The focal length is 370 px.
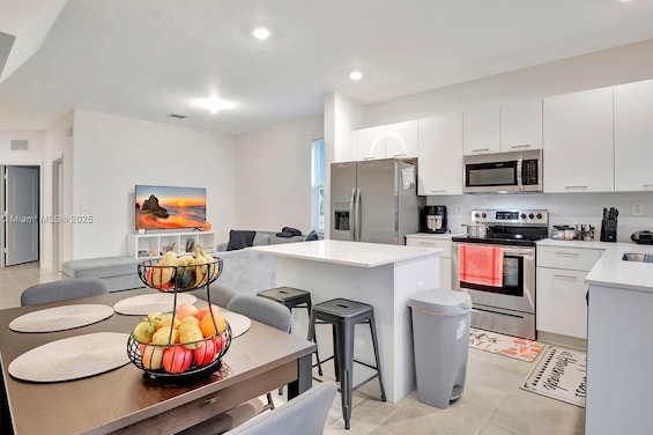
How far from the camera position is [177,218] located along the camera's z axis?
644 centimetres

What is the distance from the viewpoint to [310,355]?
4.08 ft

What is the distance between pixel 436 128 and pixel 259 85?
2.15 m

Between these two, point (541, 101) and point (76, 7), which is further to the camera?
point (541, 101)

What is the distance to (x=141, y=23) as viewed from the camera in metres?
2.94

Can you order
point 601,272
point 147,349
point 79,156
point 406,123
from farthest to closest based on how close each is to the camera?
point 79,156, point 406,123, point 601,272, point 147,349

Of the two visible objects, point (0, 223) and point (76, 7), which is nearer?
point (76, 7)

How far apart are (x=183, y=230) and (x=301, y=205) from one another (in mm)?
2207

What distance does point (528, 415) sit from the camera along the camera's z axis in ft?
7.33

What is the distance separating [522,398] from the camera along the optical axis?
243 centimetres

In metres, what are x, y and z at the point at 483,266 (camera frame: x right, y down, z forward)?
(1.55, 0.49, 3.69)

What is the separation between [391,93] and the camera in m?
4.74

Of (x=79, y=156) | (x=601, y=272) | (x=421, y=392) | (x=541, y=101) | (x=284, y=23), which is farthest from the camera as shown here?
(x=79, y=156)

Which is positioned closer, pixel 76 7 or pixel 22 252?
pixel 76 7

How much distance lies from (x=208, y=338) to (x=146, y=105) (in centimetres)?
523

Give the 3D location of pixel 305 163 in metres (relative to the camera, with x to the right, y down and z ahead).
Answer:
(-0.35, -0.89, 6.10)

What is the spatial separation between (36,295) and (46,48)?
8.94ft

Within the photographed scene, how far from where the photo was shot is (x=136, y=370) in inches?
40.7

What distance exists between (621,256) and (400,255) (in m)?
1.43

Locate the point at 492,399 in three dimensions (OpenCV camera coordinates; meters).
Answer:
(1.07, 1.18, 2.41)

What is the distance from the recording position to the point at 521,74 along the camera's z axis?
4.03 meters

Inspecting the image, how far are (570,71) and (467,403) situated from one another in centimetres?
336

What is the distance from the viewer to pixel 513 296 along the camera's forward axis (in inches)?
140
